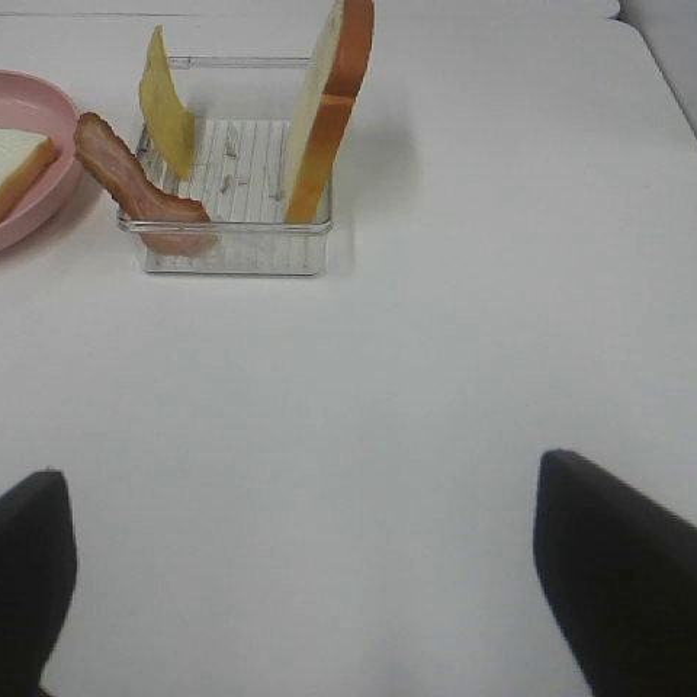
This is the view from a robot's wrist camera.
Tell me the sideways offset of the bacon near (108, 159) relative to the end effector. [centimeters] 10.3 cm to the left
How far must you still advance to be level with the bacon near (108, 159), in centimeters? 34.2 cm
